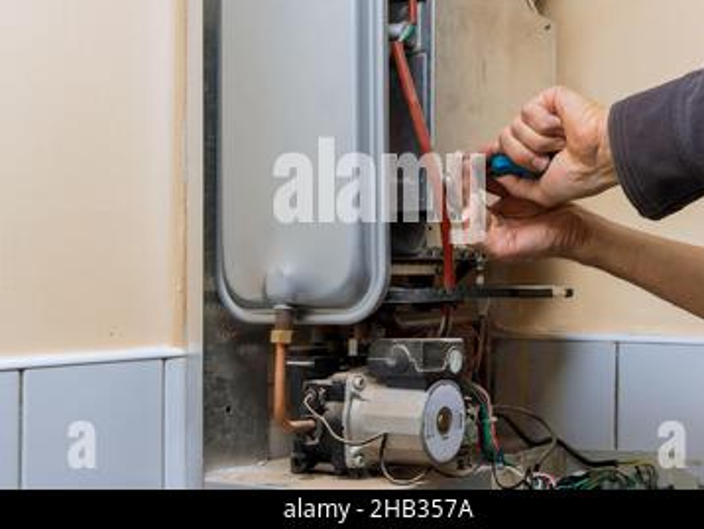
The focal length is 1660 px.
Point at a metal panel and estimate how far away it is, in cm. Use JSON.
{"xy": [478, 36], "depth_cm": 149.0}
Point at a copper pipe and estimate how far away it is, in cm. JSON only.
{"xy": [282, 376], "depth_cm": 141.2}
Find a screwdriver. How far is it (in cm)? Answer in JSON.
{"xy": [510, 168], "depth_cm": 136.4}
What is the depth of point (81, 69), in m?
1.341
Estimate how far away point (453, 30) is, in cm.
144.4
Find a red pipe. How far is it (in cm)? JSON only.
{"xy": [427, 154], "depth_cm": 140.2}
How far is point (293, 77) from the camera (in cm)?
140.2
